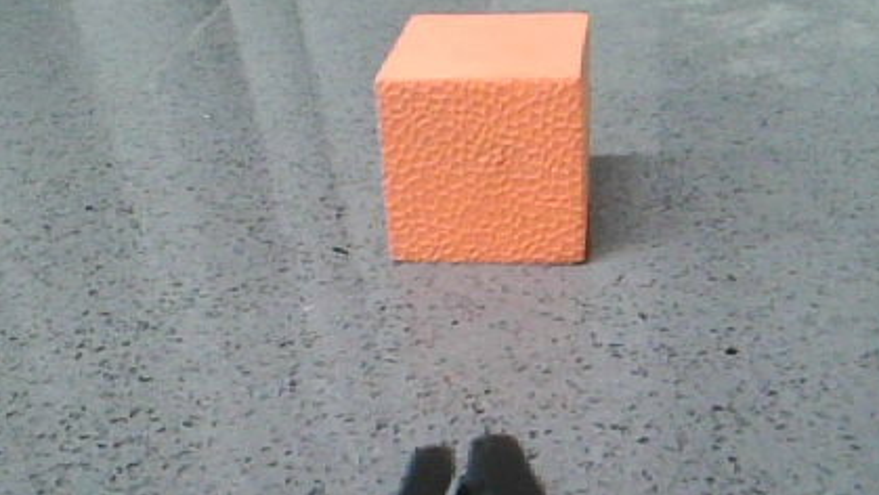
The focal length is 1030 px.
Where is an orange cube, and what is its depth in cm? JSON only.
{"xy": [483, 93], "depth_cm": 28.8}
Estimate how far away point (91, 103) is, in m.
0.46
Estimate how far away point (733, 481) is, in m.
0.23
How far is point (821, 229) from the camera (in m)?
0.32
